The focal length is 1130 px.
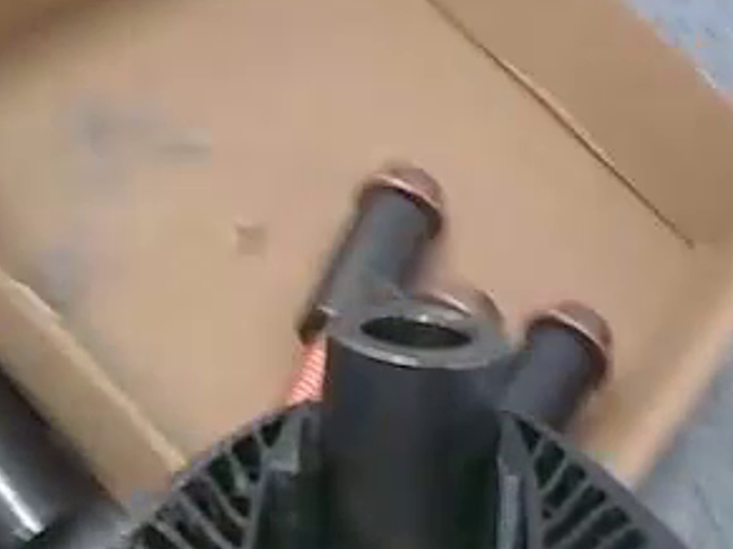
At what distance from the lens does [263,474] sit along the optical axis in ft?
0.367

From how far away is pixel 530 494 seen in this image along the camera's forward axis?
0.109m

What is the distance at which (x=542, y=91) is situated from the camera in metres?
0.323

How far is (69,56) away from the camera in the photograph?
27.3 cm

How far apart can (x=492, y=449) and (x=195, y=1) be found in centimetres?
20.8

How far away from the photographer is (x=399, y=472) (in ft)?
0.375

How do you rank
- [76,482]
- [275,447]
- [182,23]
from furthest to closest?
[182,23] → [76,482] → [275,447]

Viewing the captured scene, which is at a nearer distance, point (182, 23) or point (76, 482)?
point (76, 482)

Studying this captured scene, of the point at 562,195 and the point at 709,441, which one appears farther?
the point at 562,195

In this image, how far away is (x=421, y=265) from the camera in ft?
0.897

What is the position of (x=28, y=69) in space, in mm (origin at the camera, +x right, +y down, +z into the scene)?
(-76, -47, 267)

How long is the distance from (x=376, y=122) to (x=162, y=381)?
9.7 cm

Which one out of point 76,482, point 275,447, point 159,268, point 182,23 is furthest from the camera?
point 182,23

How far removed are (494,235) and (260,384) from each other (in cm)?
7.9

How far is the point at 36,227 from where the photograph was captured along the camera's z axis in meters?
0.245

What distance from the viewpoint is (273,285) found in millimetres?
260

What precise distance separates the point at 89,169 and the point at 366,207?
2.43 inches

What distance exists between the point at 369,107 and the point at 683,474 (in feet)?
0.405

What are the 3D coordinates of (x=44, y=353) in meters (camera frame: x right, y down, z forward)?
(-0.055, 0.014, 0.204)

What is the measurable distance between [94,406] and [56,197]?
0.215ft

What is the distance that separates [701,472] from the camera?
0.852 ft

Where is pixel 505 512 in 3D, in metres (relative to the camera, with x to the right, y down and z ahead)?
(0.014, 0.024, 0.113)
